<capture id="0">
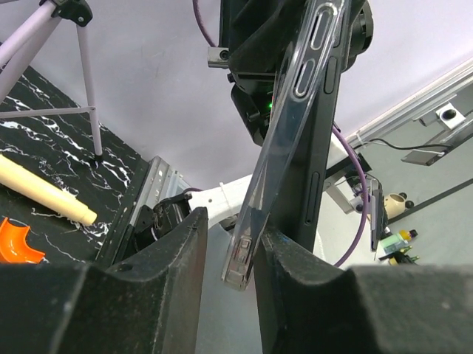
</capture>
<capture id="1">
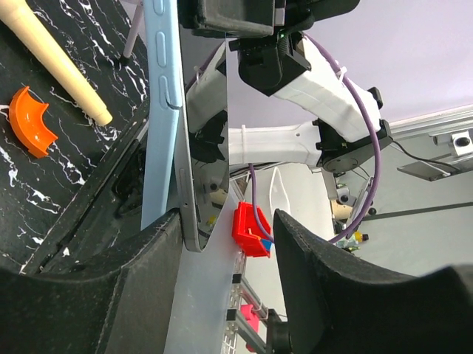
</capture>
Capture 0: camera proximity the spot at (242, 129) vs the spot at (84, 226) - The spot at (84, 226).
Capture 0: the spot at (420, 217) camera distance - 2534 mm.
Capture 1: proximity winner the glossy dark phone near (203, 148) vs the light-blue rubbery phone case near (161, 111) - The light-blue rubbery phone case.
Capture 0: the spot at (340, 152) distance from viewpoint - 455 mm.
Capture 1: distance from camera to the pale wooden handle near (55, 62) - 389 mm.
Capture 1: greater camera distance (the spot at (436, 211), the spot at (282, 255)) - The spot at (436, 211).
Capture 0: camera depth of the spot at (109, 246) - 518 mm.
